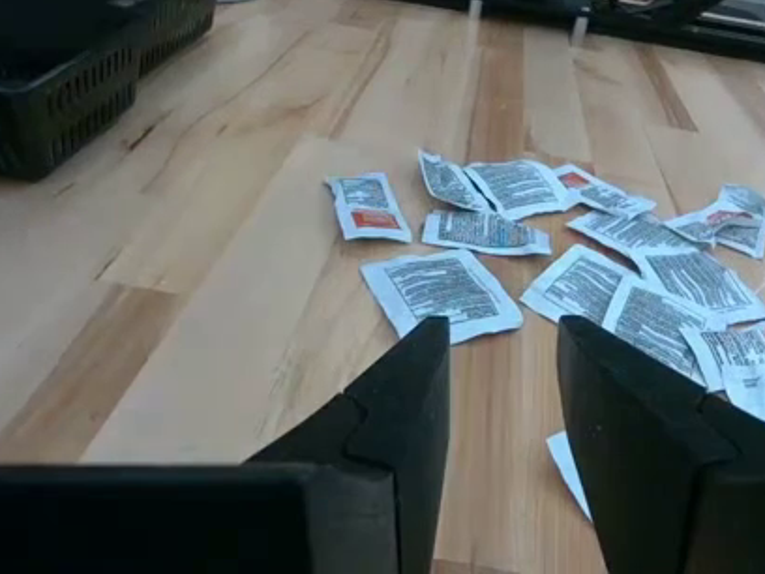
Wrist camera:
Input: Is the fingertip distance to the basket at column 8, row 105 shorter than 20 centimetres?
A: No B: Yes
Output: A
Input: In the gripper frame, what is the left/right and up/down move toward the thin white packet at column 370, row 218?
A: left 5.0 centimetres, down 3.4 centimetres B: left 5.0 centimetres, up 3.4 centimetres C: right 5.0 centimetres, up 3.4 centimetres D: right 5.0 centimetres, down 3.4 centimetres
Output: A
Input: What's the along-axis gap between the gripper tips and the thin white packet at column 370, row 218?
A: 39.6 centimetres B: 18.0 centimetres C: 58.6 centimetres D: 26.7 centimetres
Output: B
